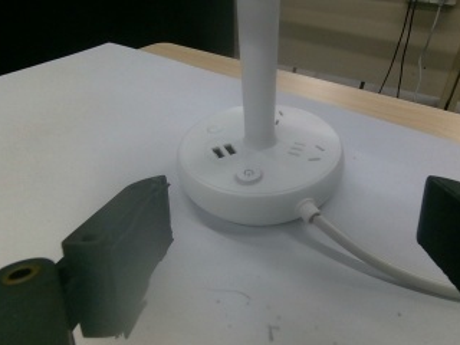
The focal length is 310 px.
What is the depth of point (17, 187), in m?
0.230
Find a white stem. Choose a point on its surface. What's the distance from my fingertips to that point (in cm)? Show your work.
Where the fingertips would meet: at (290, 190), depth: about 11.2 cm
White stem: at (258, 97), depth: about 19.1 cm
Ahead = object depth - fingertip depth = 19.1 - 11.2 = 7.9 cm
Right of the fingertips: about -1.3 cm
Down from the fingertips: about -5.2 cm
Distance = sqrt(ahead^2 + right^2 + down^2) = sqrt(7.9^2 + (-1.3)^2 + (-5.2)^2) = 9.5 cm
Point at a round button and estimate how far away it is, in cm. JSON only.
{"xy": [249, 174], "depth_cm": 18.9}
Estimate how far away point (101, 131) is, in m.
0.291
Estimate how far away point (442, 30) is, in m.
1.169
